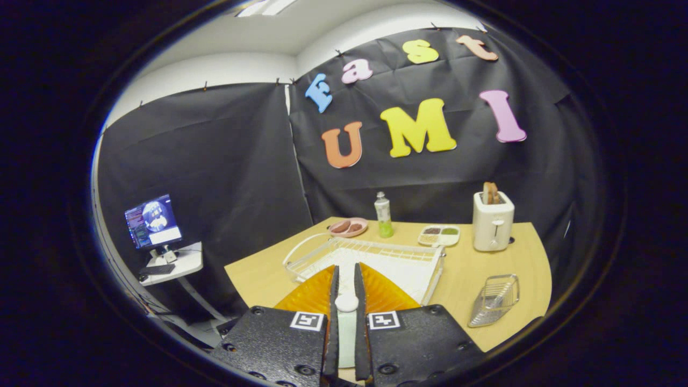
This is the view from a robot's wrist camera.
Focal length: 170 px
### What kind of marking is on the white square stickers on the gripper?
Black blocky marker patterns

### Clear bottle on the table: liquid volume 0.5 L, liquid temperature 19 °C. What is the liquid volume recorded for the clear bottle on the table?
The recorded liquid volume is 0.5 L.

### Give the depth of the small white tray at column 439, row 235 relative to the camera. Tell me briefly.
The small white tray at column 439, row 235 is at a depth of 24.2 inches.

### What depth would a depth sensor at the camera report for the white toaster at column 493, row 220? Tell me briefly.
The white toaster at column 493, row 220 has a depth from the camera of 14.4 inches.

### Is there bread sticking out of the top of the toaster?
Yes, there is.

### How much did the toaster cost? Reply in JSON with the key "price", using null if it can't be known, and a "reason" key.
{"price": null, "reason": "The photo can't show what the toaster cost."}

